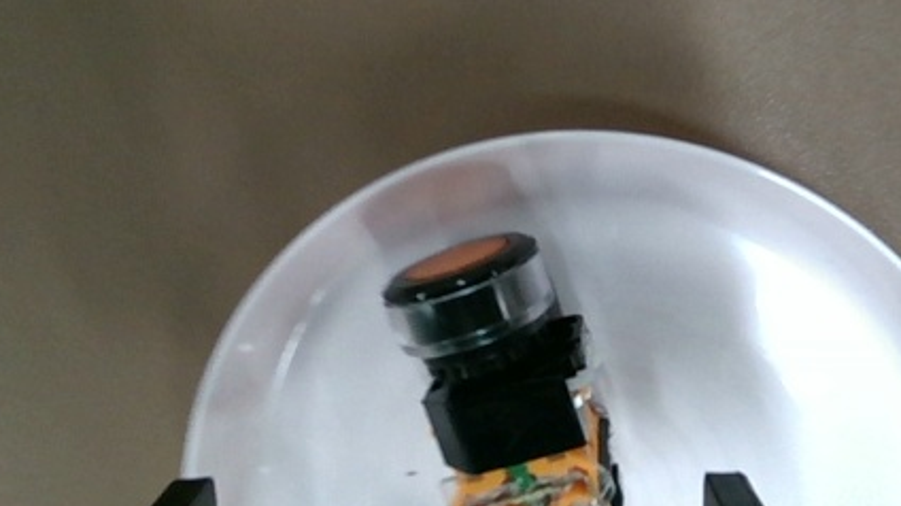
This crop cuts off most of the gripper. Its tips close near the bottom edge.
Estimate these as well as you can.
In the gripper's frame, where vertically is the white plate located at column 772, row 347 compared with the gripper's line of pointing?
Up 0.022 m.
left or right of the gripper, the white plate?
Right.
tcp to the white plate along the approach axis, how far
0.022 m.
